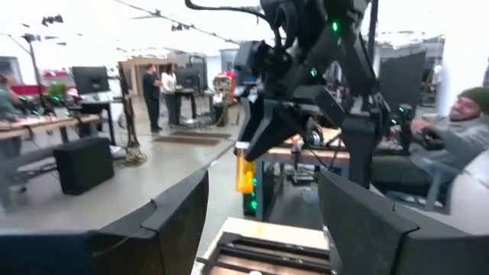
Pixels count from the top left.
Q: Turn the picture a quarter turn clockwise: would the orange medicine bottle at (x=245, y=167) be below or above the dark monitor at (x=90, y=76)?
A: below
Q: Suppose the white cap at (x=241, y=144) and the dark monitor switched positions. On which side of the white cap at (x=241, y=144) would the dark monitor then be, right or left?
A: right
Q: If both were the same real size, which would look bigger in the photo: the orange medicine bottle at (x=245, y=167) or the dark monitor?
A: the orange medicine bottle
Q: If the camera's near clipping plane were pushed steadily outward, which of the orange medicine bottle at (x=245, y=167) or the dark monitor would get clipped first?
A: the orange medicine bottle
